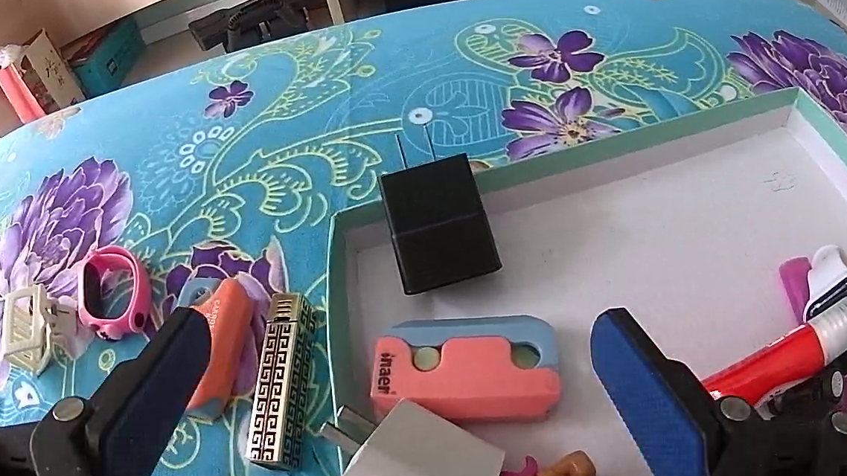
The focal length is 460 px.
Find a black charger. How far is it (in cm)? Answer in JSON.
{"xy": [440, 221], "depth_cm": 18.2}
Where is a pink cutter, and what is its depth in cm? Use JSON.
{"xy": [463, 365], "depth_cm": 15.6}
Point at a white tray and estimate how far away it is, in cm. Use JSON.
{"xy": [723, 216], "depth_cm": 18.9}
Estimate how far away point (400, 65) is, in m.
0.32
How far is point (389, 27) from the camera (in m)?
0.36
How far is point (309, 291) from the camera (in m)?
0.22
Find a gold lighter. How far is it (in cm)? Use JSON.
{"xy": [280, 387], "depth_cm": 16.7}
